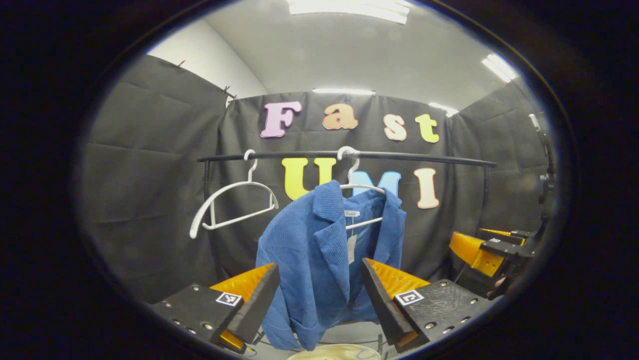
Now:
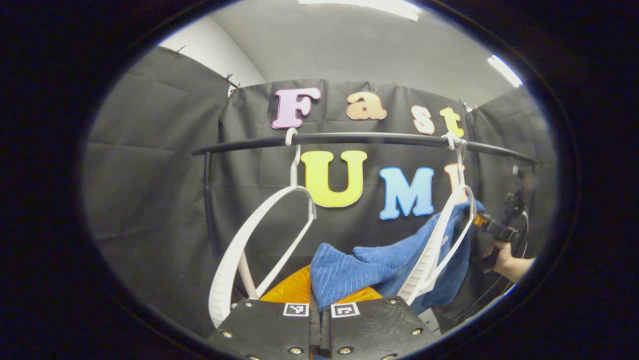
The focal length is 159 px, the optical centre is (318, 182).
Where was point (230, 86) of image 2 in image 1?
[228, 97]
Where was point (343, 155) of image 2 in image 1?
[316, 160]
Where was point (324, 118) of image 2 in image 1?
[302, 129]
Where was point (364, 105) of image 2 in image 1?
[338, 116]
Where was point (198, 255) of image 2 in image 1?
[196, 239]
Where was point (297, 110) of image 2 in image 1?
[281, 121]
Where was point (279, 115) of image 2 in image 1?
[266, 126]
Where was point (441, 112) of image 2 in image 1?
[417, 118]
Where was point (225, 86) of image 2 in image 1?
[224, 97]
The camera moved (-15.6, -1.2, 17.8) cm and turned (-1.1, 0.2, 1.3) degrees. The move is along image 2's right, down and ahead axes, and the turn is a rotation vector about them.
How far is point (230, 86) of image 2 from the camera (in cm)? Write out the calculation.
In image 1: (228, 97)
Lens distortion: too large to triangulate
Estimated depth: about 95.6 cm
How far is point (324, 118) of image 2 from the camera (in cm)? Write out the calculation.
In image 1: (302, 129)
Lens distortion: too large to triangulate
Estimated depth: about 87.6 cm
